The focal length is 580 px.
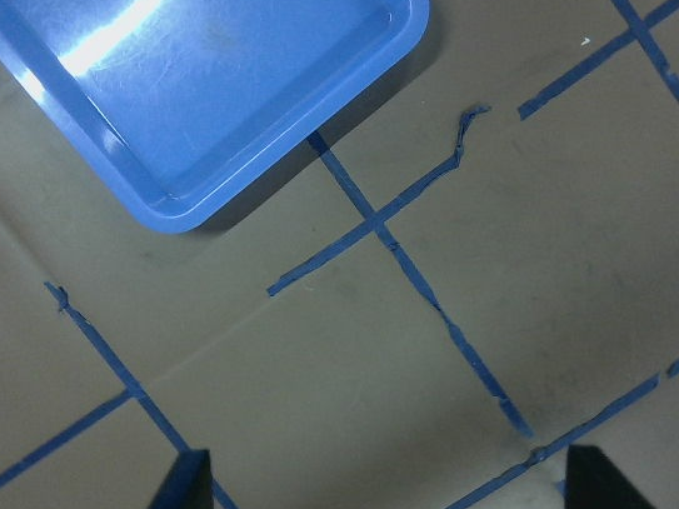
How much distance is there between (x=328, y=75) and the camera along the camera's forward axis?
17.13 inches

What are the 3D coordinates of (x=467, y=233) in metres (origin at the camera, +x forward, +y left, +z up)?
(0.451, -0.099, 0.017)

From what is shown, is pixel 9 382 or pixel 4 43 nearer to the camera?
pixel 4 43

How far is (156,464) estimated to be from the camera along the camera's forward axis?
1.613 ft

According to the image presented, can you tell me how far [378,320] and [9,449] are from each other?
333mm

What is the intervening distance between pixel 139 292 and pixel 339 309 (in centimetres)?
16.1

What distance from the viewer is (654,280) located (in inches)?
17.81

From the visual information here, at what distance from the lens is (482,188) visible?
44.5cm

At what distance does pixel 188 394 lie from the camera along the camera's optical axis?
48.1 cm

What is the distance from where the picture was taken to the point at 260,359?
473 mm

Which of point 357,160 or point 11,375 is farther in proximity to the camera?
point 11,375

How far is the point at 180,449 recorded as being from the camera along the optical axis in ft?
1.60

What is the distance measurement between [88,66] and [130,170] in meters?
0.09

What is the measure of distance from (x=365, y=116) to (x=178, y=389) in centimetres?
26.7

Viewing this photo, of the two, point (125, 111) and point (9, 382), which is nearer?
point (125, 111)

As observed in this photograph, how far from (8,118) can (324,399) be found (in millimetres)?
334

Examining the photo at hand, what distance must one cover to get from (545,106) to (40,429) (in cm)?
48.4

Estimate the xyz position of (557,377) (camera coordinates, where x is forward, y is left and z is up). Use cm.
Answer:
(46.8, -17.5, -9.9)

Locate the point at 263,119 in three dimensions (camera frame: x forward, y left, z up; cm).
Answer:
(44.3, 5.8, 10.3)

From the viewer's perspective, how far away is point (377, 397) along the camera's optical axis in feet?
1.56

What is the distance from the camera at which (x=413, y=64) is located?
43.3 cm
